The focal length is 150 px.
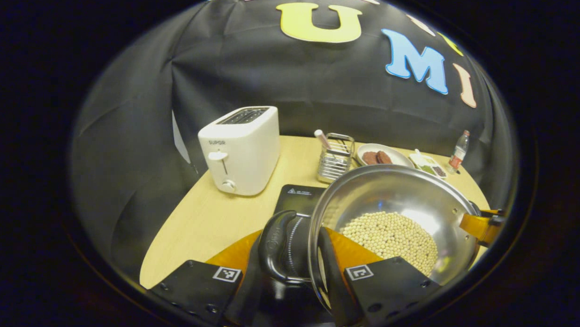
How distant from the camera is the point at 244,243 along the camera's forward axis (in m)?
0.109

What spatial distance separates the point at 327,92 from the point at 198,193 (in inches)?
22.47

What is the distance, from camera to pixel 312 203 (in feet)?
0.859

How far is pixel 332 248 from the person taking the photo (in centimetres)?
9.6

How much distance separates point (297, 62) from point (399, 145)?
59.6 centimetres

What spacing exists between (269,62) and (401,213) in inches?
25.92

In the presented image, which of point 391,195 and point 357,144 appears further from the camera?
point 357,144

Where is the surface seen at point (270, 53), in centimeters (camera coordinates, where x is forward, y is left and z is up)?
(42.2, 7.4, 47.7)

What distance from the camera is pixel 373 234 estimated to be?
186mm

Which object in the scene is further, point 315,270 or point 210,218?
point 210,218

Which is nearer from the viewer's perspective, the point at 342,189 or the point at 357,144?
the point at 342,189

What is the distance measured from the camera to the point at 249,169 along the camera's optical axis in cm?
29.9

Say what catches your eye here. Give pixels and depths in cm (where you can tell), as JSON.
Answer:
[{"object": "steel pot", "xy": [389, 191], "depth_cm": 22.6}, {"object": "white toaster", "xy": [241, 149], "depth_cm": 26.7}, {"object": "black induction cooktop", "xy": [298, 196], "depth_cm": 27.8}, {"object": "wire basket", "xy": [335, 157]}]

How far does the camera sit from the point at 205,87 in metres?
0.519

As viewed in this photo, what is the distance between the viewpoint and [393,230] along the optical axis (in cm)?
18.5

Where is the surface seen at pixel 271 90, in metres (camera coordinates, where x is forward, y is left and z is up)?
(0.518, 0.073, 0.322)

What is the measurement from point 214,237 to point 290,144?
1.460 feet

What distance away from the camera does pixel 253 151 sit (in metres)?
0.287
